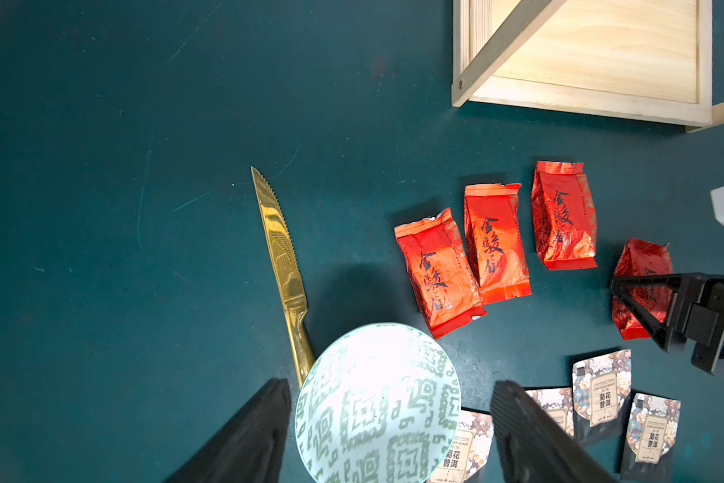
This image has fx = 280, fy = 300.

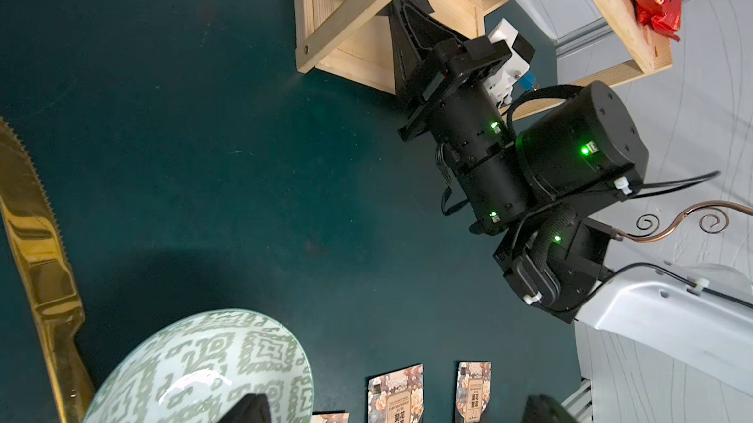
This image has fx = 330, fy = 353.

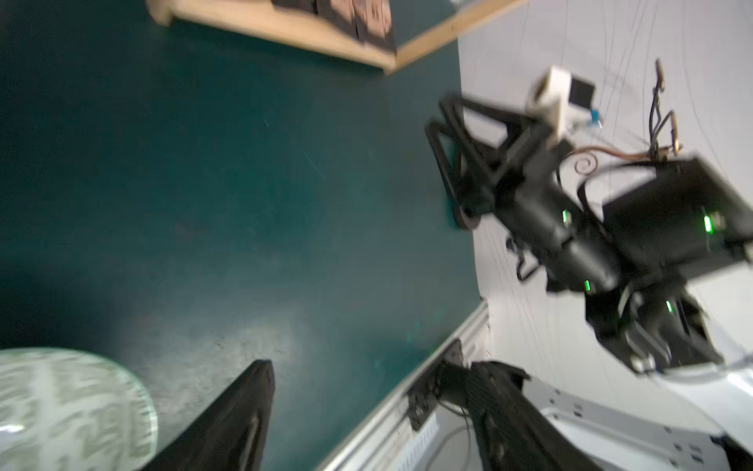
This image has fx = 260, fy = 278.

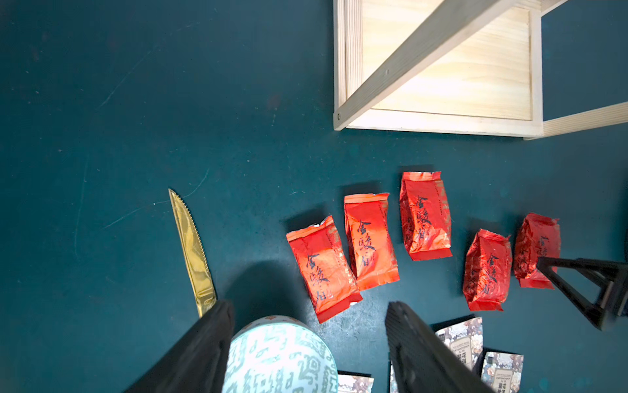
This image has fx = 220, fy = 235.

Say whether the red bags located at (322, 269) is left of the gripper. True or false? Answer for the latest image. false
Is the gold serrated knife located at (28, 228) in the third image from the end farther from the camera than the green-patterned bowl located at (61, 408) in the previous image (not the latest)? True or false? true
